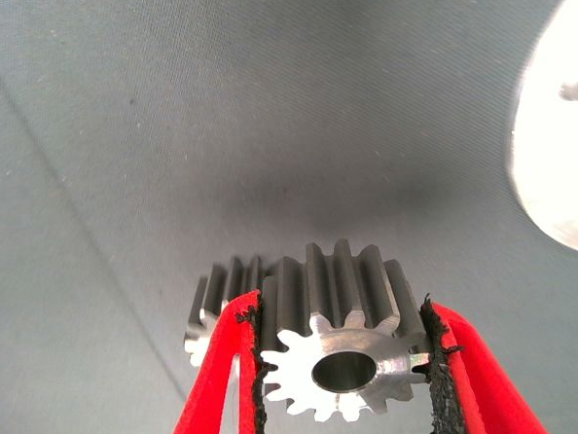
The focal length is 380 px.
From the camera, how far is point (24, 250)?
[A] 166 millimeters
[B] 92 millimeters
[C] 300 millimeters
[D] 51 millimeters
[A]

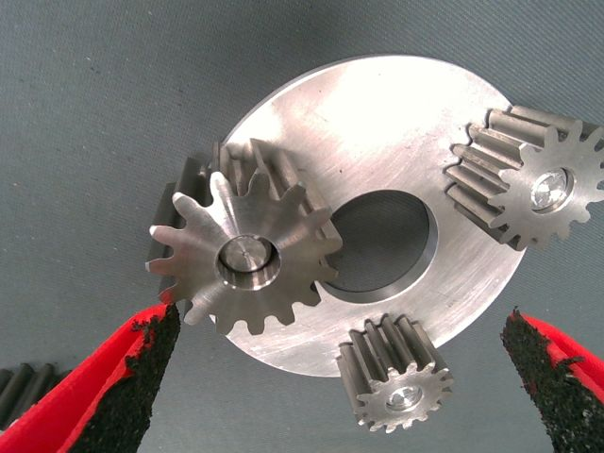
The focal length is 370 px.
From the camera, how far is point (533, 106)?
[A] 236 millimeters
[B] 412 millimeters
[C] 135 millimeters
[C]

